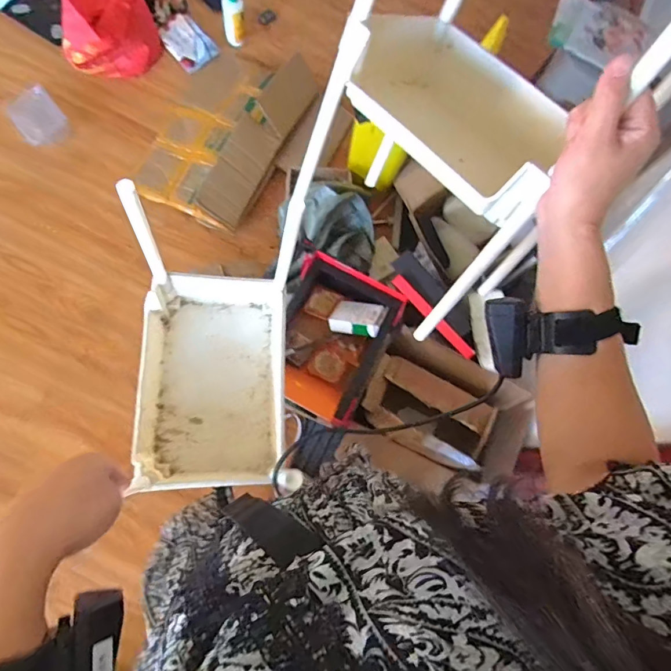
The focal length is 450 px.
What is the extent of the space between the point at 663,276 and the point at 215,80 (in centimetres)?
179.4

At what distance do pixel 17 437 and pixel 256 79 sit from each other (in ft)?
5.199

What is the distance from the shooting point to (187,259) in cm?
157.9

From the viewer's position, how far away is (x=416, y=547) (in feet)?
0.759

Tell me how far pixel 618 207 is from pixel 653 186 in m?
0.105

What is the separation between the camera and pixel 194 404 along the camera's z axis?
0.665 metres

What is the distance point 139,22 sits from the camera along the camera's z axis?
5.429ft

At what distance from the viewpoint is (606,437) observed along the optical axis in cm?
34.4

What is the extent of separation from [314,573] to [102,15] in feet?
6.350

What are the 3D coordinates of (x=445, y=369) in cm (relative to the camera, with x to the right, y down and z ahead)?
(29.1, 9.0, 118.6)

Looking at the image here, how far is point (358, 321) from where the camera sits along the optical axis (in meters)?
1.197

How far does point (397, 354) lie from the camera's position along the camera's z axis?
1.206 metres

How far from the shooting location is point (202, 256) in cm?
158.1

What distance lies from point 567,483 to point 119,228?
1587 mm

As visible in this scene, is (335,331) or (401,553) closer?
(401,553)

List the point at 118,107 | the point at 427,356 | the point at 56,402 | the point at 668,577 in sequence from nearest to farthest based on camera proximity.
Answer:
the point at 668,577
the point at 427,356
the point at 56,402
the point at 118,107

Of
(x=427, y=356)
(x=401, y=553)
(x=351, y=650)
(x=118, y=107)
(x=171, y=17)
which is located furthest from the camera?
(x=171, y=17)

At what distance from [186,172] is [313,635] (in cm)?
160.3

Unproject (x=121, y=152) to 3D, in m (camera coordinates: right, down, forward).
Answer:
(-0.762, -0.652, 1.591)

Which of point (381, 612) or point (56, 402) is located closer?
point (381, 612)

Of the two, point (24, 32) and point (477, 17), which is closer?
point (24, 32)

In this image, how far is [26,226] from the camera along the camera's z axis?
1.503m

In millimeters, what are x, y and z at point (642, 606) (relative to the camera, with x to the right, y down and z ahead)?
(122, 108, 178)
